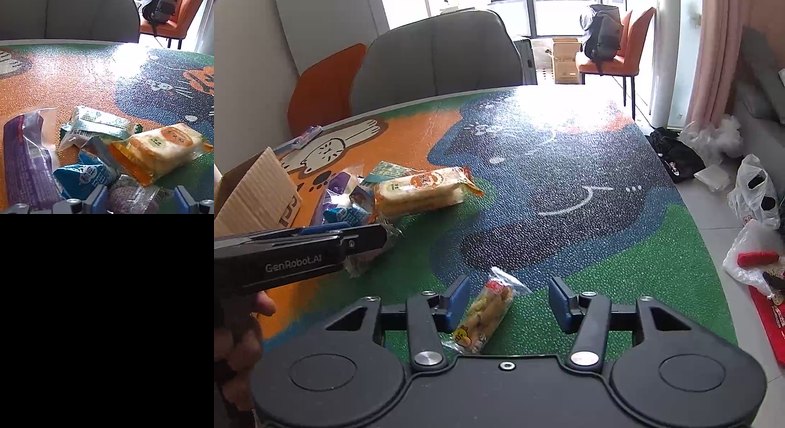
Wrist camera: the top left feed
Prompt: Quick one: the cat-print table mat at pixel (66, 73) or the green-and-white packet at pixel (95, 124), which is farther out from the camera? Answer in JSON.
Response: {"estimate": "cat-print table mat"}

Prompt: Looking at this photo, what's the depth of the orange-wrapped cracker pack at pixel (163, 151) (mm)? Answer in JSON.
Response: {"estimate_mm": 182}

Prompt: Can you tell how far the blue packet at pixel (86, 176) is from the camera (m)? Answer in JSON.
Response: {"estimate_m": 0.161}

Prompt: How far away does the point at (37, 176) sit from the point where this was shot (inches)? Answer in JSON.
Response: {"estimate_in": 6.1}

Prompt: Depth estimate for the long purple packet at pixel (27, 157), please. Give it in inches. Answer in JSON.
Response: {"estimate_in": 6.6}

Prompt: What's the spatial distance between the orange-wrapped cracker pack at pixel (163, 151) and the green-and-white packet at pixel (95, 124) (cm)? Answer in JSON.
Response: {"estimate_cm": 6.8}

